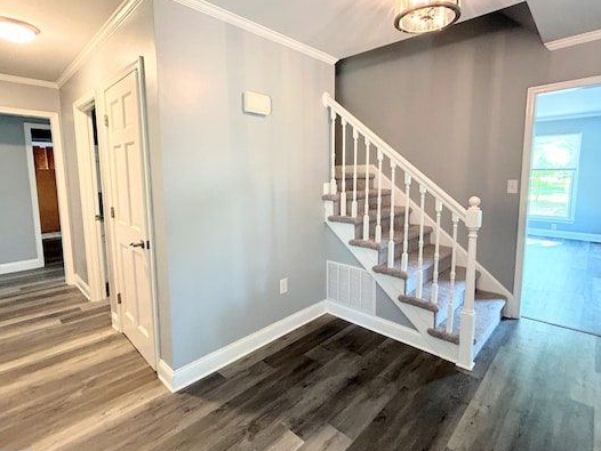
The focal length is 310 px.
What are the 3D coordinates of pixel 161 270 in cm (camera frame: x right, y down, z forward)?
(-85, 27, 195)

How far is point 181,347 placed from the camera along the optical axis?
201cm

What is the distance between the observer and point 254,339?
2.43m

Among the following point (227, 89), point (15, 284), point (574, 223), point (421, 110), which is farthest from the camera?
point (574, 223)

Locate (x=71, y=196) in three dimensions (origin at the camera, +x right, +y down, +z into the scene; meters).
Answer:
(-2.58, -0.34, 3.57)

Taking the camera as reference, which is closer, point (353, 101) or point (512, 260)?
point (512, 260)

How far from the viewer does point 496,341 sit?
2.45m

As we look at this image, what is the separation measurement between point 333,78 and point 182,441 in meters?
2.85

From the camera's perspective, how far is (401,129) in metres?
3.20

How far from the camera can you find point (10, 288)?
375 cm

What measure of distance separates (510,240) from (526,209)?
0.30 meters

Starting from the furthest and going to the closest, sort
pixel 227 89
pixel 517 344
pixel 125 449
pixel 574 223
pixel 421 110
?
pixel 574 223
pixel 421 110
pixel 517 344
pixel 227 89
pixel 125 449

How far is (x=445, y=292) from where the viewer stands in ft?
7.99

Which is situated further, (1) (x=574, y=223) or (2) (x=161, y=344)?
(1) (x=574, y=223)

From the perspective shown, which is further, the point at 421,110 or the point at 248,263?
the point at 421,110

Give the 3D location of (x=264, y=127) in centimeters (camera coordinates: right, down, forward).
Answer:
(-26, -73, 225)

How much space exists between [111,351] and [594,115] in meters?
7.90

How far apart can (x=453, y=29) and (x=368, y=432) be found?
3.26 metres

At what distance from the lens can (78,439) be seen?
1684 millimetres

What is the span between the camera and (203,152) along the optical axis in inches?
76.4

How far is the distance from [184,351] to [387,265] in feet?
5.20

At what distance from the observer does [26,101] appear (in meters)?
3.34

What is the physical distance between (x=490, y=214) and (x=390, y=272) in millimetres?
1182
